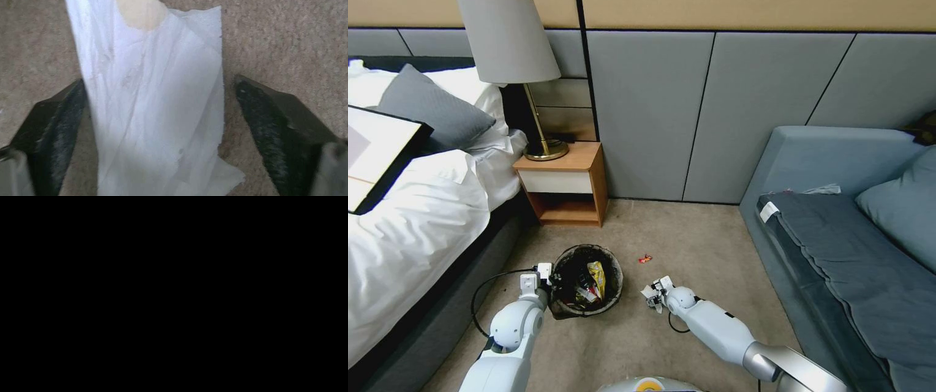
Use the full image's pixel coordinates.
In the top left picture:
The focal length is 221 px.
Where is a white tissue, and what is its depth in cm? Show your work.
Position in the image: (155, 104)
Endpoints: (87, 93), (222, 71)
Size in pixels = sqrt((222 - 87)**2 + (93 - 71)**2) = 137 px
True size ~ 8.0 cm
Depth = focal length * true size / size in pixels = 221 * 8.0 / 137 = 12.9 cm
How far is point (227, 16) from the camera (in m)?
0.133
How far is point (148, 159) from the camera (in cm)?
12.3
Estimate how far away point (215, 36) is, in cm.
13.0
